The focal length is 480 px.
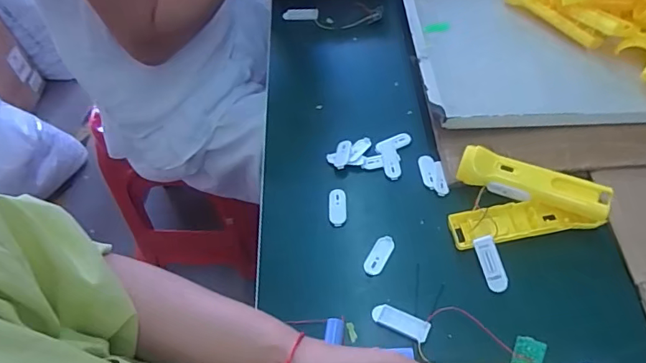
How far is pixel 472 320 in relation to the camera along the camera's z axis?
1.531ft

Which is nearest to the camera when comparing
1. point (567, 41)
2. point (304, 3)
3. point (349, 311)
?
point (349, 311)

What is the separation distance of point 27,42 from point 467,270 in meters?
1.801

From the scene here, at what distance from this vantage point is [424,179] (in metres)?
0.581

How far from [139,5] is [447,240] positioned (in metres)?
0.514

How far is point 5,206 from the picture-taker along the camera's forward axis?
28.0 centimetres

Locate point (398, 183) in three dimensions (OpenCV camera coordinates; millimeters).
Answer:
(93, 3, 585)

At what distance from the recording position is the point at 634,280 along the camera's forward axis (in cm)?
47.8

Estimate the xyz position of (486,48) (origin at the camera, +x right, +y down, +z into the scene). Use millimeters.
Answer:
(253, -206, 734)

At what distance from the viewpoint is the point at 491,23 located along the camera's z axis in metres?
0.741

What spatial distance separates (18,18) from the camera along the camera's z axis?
5.352 feet

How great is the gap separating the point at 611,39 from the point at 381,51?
12.48 inches

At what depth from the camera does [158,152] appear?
0.849 metres

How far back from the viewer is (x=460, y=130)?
596mm

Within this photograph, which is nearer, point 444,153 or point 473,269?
point 473,269

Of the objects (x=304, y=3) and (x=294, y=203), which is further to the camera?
(x=304, y=3)

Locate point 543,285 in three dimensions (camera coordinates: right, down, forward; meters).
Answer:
(0.228, 0.108, 0.486)

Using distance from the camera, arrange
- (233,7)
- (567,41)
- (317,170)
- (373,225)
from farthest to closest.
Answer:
(233,7)
(567,41)
(317,170)
(373,225)

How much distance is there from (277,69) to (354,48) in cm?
12.3

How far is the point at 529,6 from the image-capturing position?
70.1 centimetres

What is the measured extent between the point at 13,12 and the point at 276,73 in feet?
4.464

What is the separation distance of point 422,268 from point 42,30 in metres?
1.709

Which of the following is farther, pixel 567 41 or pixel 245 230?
pixel 245 230
